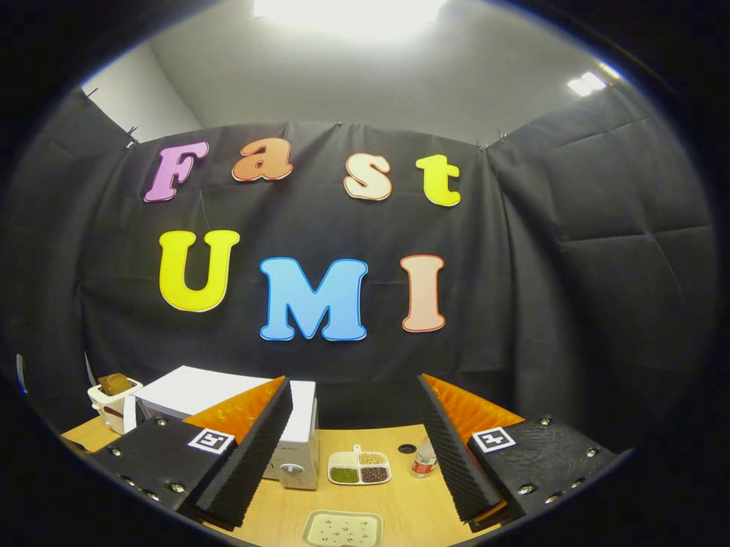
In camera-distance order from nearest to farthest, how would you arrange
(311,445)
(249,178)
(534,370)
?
(311,445)
(534,370)
(249,178)

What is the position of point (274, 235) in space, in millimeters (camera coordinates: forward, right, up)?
(754, -299, 143)

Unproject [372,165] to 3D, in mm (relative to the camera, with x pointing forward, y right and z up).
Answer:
(872, 33, 487)

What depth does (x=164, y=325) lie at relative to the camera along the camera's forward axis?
0.61 m

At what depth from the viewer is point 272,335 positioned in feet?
2.32

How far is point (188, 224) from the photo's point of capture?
669 mm

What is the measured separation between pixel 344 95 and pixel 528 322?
1941mm

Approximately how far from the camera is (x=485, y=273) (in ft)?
2.69

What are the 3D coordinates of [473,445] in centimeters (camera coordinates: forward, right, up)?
(6.1, 4.2, -7.2)

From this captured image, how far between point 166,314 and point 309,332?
52.7 centimetres

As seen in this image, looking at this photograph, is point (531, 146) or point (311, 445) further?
point (531, 146)

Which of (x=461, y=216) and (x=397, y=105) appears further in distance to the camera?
(x=397, y=105)

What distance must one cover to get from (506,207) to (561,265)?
376 millimetres

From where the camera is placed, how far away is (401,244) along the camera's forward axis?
83.1 cm

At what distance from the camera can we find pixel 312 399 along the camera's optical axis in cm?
48.1

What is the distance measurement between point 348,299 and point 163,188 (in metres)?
0.90

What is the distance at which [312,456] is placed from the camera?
34.1 centimetres

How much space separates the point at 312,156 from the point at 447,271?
71.3 cm

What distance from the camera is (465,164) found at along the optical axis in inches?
36.70

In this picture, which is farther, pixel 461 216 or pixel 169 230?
pixel 461 216

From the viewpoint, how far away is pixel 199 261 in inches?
26.22

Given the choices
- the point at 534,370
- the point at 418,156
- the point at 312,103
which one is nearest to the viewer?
the point at 534,370

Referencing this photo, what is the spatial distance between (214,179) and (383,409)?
1135mm
